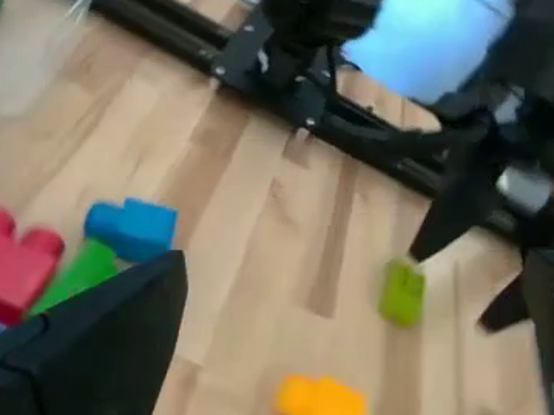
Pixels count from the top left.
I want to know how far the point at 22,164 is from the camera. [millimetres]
approx. 381 mm

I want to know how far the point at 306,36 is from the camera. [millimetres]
approx. 479 mm

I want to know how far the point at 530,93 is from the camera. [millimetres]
approx. 209 mm

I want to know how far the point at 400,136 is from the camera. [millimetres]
approx. 543 mm

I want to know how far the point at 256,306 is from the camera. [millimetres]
approx. 392 mm

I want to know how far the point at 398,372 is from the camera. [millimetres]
approx. 411 mm

